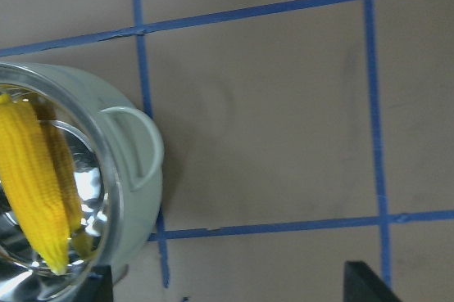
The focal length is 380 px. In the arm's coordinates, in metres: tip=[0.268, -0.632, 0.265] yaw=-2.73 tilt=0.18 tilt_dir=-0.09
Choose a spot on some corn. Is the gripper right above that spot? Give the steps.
Corn: pixel (14, 134)
Where the gripper would land: (248, 182)
Error right in the picture ~ -0.214 m
Error up in the picture ~ 0.060 m
Picture right, in the arm's axes = (cos(yaw), sin(yaw)) = (cos(-2.73), sin(-2.73)) = (-0.916, -0.400)
Picture up, in the arm's axes = (-sin(yaw), cos(yaw)) = (0.400, -0.916)
Move = error right * picture right + error up * picture up = -0.214 * (-0.916, -0.400) + 0.060 * (0.400, -0.916) = (0.220, 0.031) m
Target = tip + move = (0.268, -0.632) + (0.220, 0.031) = (0.488, -0.601) m
Length of the move = sqrt(0.220**2 + 0.031**2) = 0.222 m
Lined up (within 0.02 m)? 0.222 >= 0.02, so no
